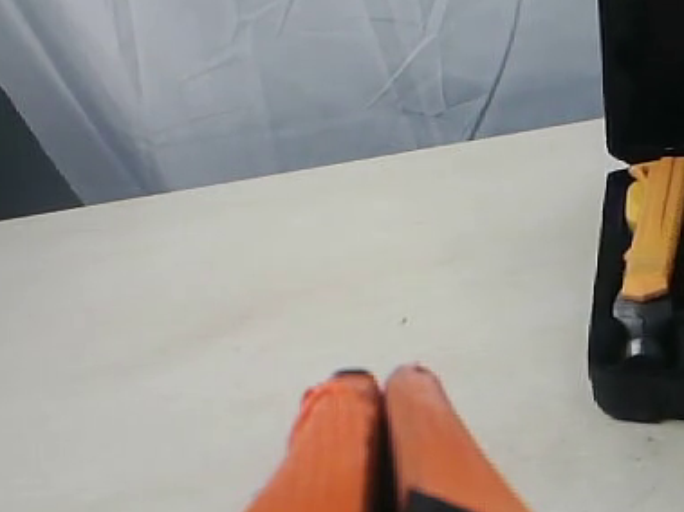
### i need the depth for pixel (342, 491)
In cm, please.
8.9 centimetres or so.

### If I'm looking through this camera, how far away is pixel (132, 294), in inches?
Pixel (132, 294) sits about 22.9 inches away.

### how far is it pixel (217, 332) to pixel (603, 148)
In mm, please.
That's roughly 325 millimetres.

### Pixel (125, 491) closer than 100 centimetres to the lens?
yes

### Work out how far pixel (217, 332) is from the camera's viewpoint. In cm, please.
The camera is 52.8 centimetres from pixel (217, 332).

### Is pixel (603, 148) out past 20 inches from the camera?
yes

